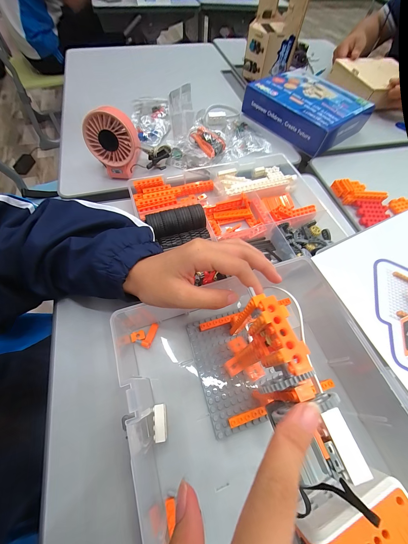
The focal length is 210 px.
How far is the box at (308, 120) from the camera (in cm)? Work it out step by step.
Opposite edges: (249, 83), (354, 134)
Real size ≈ 26.9 cm
Size in pixels = √((354 − 249)² + (134 − 83)²) = 117 px
Distance = focal length × real size / size in pixels = 210 × 26.9 / 117 = 48.3 cm
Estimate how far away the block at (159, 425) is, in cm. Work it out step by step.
Opposite edges: (159, 403), (160, 443)
Real size ≈ 4.1 cm
Size in pixels = √((160 − 159)² + (443 − 403)²) = 40 px
Distance = focal length × real size / size in pixels = 210 × 4.1 / 40 = 21.5 cm
